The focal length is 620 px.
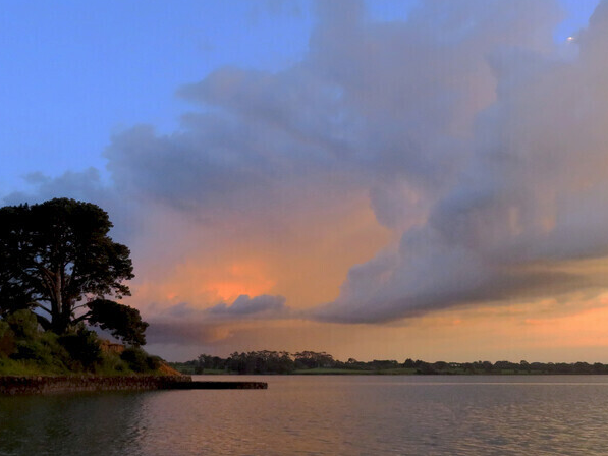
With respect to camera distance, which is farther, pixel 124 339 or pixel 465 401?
pixel 124 339

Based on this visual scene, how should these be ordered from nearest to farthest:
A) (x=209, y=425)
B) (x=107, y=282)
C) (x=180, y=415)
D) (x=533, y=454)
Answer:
1. (x=533, y=454)
2. (x=209, y=425)
3. (x=180, y=415)
4. (x=107, y=282)

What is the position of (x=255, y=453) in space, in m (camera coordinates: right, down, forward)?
(-2.02, 9.41, 25.90)

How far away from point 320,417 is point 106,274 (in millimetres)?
44054

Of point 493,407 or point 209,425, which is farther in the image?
point 493,407

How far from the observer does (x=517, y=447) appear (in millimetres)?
27796

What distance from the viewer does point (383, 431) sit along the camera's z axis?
34584 millimetres

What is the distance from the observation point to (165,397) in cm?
6887

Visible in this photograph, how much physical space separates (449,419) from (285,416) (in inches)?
459

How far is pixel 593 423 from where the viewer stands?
130 ft

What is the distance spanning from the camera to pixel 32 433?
101 feet

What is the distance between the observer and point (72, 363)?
72.0m

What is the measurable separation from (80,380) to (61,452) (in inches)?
1876

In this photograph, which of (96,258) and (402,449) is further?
(96,258)

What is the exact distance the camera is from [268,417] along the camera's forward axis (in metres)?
44.1

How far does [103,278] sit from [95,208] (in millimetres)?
8941

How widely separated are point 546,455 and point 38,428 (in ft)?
82.4

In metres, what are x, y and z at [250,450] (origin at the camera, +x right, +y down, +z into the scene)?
(-2.31, 9.63, 26.85)

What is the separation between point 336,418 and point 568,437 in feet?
53.2

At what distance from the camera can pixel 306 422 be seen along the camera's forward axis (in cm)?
3997

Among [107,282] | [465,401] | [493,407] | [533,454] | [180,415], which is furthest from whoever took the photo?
[107,282]

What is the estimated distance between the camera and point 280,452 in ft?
86.1

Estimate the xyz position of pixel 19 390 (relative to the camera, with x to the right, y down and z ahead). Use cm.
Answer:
(-2691, 1544, 5940)
